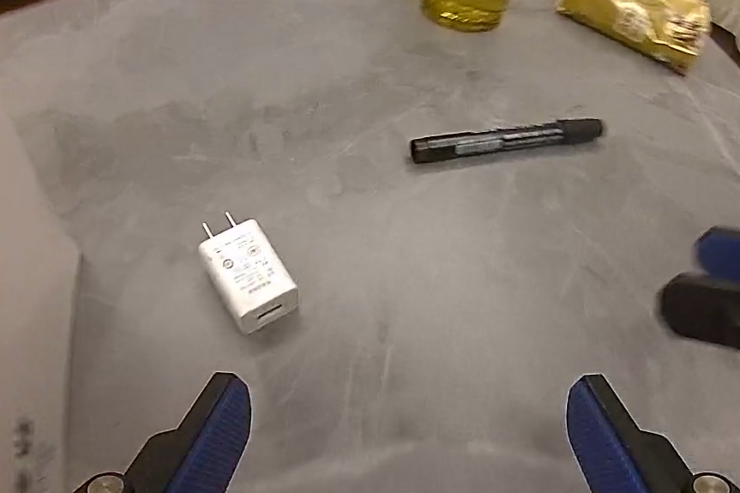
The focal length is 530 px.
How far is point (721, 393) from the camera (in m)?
0.246
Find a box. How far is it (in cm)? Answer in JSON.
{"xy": [1, 292], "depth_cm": 14.4}
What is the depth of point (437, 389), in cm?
22.9
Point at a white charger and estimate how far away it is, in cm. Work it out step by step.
Position in the image: (258, 292)
Endpoints: (216, 286), (275, 252)
Size in the image = √((275 - 216)² + (286 - 252)²) = 68 px
Real size ≈ 3.0 cm
Depth = focal length × real size / size in the image = 530 × 3.0 / 68 = 23.4 cm
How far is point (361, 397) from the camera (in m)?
0.223
